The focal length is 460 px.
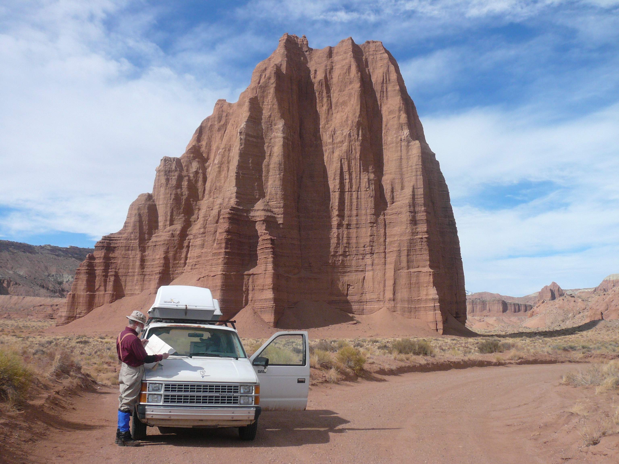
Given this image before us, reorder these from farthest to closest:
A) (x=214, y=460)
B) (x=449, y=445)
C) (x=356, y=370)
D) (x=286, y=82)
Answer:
(x=286, y=82) > (x=356, y=370) > (x=449, y=445) > (x=214, y=460)

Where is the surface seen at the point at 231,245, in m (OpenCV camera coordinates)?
(-8.38, 1.47, 49.31)

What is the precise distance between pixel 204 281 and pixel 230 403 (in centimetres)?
4384

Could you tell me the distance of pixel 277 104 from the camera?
56.8 m

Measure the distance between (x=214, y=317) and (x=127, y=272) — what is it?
173 ft

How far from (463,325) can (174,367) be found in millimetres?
47306

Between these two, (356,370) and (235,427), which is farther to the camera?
(356,370)

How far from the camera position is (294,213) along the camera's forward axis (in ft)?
176

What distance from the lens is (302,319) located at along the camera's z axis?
157 ft

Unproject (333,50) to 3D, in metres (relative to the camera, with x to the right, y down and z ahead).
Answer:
(3.20, -24.53, 62.47)

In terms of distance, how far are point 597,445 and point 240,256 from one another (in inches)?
1769

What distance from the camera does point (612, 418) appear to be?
697 cm

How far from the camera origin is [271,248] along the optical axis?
48625 mm

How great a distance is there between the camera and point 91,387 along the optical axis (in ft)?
40.2

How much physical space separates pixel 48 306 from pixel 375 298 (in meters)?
59.9

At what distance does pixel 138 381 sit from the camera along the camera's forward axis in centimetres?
677

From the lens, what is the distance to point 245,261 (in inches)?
1975

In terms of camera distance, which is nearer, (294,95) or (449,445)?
(449,445)

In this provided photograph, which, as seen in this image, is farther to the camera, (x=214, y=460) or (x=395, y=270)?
(x=395, y=270)

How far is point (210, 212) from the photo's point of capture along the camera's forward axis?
56062mm

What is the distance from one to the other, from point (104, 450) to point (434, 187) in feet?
169

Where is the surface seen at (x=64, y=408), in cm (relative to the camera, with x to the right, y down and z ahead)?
(-491, 353, 924)

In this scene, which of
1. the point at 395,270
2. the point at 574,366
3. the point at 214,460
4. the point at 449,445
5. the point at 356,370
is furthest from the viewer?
the point at 395,270
